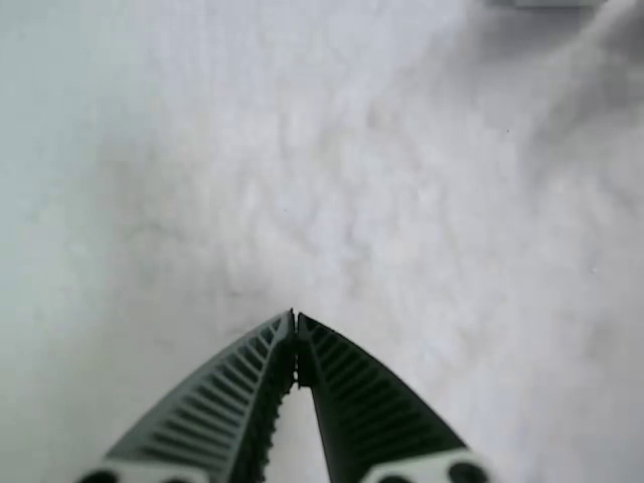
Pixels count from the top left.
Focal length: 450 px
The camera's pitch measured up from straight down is 15 deg.
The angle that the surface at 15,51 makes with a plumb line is 90 deg.
